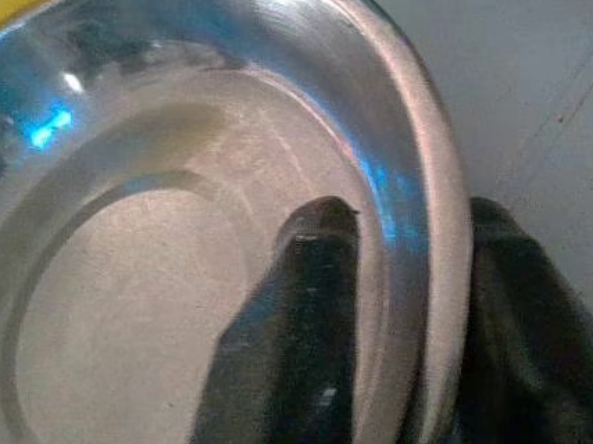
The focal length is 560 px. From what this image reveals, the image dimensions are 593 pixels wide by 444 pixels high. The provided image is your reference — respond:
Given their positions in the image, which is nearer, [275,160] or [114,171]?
[275,160]

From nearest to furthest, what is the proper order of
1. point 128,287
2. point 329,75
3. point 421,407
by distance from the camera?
1. point 421,407
2. point 329,75
3. point 128,287

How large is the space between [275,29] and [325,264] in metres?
0.073

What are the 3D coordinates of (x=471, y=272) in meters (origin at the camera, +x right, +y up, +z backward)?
(0.023, -0.006, -0.072)

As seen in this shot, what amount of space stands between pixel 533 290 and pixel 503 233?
14 mm

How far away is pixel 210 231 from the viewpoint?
0.140 metres

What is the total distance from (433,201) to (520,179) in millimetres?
35

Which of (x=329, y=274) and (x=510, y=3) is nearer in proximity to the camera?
(x=329, y=274)

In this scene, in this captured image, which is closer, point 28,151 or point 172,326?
point 172,326

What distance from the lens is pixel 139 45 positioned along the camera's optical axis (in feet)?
0.496

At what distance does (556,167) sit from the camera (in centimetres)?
10.2

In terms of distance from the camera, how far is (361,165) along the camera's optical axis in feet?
0.383

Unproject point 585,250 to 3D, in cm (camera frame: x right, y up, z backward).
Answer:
(5.0, -0.5, -9.4)

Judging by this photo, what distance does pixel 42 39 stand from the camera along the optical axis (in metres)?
0.156

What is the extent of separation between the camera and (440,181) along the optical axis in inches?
3.14

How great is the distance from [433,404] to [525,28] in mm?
86

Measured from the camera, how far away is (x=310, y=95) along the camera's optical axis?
0.422ft

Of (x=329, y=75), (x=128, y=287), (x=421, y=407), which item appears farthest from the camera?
(x=128, y=287)

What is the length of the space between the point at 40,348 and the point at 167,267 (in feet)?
0.129

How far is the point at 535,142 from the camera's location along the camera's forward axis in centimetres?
10.6

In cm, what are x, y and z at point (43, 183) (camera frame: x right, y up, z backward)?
(-7.2, 1.1, -16.7)

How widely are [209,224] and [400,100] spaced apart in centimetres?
6.7

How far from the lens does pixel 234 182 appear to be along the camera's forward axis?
0.141 m
